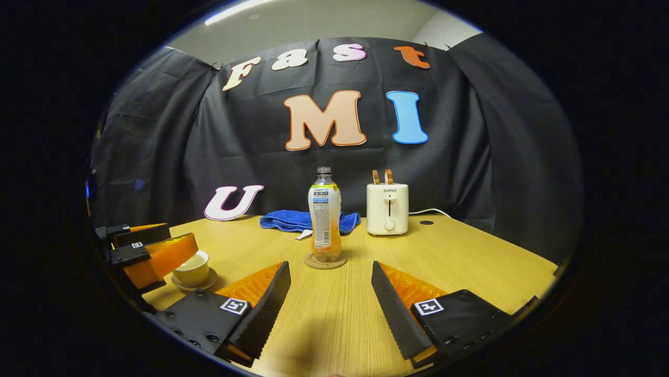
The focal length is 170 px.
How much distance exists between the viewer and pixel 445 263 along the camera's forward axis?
0.26 metres

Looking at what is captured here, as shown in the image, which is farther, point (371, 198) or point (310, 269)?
point (371, 198)

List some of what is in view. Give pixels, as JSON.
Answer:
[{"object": "water bottle", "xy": [324, 222]}]

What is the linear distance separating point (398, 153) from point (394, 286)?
67.4 cm

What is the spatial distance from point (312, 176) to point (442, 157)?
23.48 inches

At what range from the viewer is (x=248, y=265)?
30.4 centimetres

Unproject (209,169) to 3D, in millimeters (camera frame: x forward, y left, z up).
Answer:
(826, 789, 164)

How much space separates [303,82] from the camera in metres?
0.70

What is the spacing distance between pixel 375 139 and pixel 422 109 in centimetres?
29.6

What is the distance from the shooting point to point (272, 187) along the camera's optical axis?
796 millimetres

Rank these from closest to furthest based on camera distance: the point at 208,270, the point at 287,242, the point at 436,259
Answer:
the point at 208,270 → the point at 436,259 → the point at 287,242

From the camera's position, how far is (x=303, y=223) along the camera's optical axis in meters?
0.57

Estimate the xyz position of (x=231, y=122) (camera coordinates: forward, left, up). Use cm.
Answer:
(80.0, 63.2, 48.2)

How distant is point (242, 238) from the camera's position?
1.553 feet

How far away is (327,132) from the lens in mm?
713

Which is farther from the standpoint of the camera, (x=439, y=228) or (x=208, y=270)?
(x=439, y=228)

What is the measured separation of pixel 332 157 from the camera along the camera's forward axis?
28.83 inches

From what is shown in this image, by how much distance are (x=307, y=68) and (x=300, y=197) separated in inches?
32.36
